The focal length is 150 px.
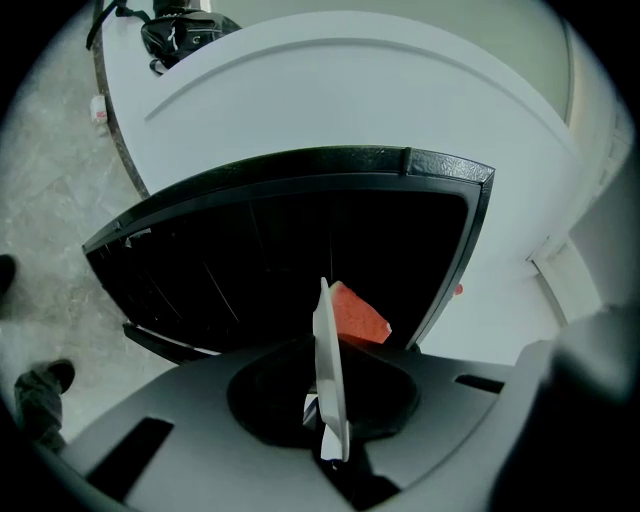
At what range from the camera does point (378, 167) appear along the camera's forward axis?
0.338 ft

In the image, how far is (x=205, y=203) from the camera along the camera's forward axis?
12.0 cm

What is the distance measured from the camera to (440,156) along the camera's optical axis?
9.2 centimetres

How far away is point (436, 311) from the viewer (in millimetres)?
199

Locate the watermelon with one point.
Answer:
[357,316]

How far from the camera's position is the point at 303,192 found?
0.381ft

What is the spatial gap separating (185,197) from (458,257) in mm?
310

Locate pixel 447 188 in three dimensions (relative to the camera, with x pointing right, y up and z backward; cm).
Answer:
(11.5, 6.3, -10.6)

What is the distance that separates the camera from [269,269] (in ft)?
1.77

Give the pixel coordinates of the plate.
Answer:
(327,365)

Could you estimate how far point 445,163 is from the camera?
9.4 centimetres

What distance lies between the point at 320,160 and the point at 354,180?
0.03m

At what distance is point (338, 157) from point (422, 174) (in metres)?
0.07

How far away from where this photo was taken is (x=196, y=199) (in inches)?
4.63

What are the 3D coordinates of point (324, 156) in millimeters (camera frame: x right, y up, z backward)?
(3, 76, -101)
